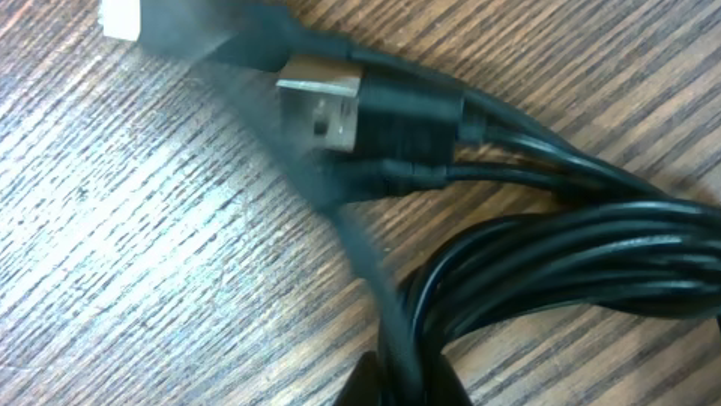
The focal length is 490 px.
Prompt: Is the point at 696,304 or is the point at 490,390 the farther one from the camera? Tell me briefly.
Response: The point at 490,390, I'd say.

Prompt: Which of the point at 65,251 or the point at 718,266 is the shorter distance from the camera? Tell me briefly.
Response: The point at 718,266.

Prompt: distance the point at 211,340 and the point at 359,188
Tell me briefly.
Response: approx 46 millimeters

